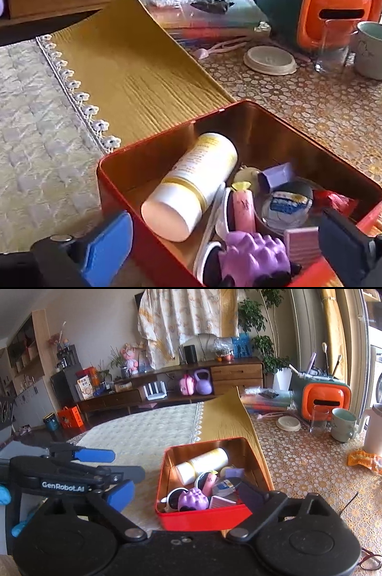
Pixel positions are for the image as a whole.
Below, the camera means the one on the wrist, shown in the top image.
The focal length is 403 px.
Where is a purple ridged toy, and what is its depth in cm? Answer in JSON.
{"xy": [257, 260], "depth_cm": 26.6}
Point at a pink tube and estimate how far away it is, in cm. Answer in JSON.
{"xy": [245, 211], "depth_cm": 32.4}
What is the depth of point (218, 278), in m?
0.268
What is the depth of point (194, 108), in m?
0.505
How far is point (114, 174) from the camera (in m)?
0.338
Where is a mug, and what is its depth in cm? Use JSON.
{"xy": [380, 51], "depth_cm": 59.6}
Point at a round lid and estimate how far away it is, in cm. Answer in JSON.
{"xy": [271, 60], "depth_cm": 62.6}
